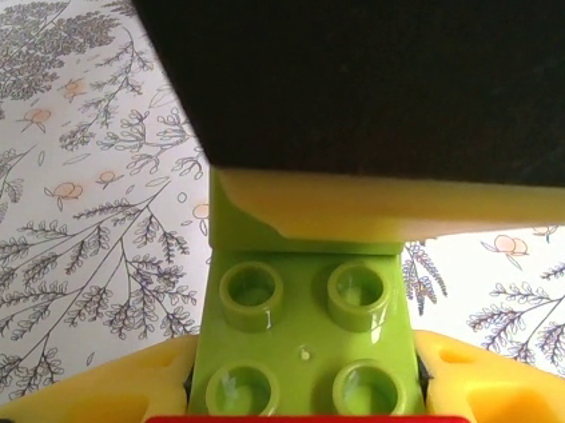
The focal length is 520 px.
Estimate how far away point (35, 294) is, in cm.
20.5
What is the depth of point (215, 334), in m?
0.076
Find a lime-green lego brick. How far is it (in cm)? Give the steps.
Pixel: (294, 348)
Edge pixels: (202, 332), (411, 335)
Size in the image = sqrt((411 - 202)**2 + (335 - 332)**2) = 209 px
Real size ~ 3.1 cm
Distance = focal length * real size / size in the image = 520 * 3.1 / 209 = 7.7 cm
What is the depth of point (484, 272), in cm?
21.0
